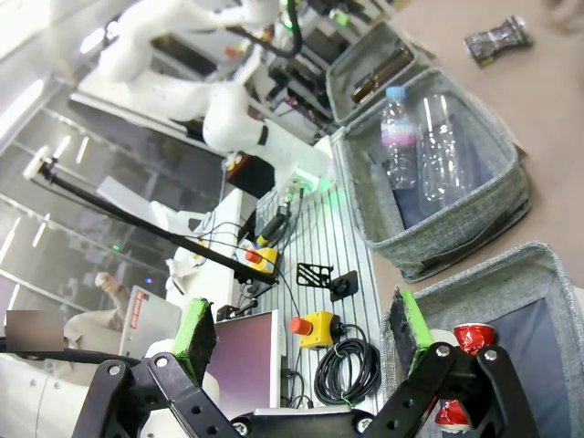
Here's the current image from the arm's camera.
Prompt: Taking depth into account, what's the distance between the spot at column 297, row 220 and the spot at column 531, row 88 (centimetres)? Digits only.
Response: 76.9

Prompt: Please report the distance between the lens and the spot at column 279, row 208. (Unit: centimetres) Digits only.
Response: 107.0

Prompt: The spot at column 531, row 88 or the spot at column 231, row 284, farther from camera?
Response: spot at column 231, row 284

